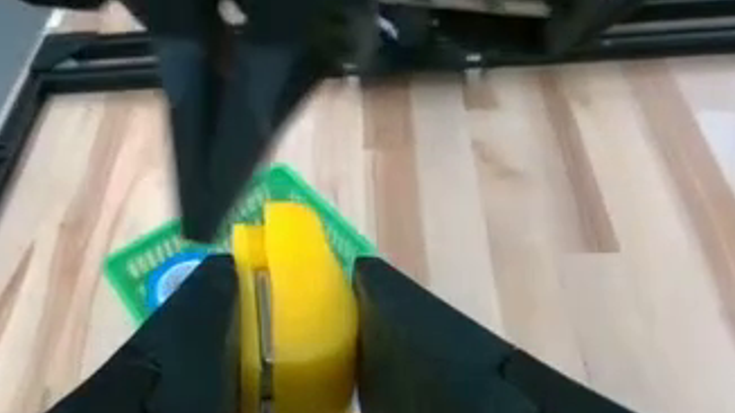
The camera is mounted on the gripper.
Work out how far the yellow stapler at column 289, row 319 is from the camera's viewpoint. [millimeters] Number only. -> 97
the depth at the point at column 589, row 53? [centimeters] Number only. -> 68.4
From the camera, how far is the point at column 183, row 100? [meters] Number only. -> 0.197
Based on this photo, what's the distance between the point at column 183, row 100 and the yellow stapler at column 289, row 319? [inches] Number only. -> 4.6
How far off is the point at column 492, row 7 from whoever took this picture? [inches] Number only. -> 8.1
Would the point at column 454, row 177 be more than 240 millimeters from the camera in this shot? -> yes
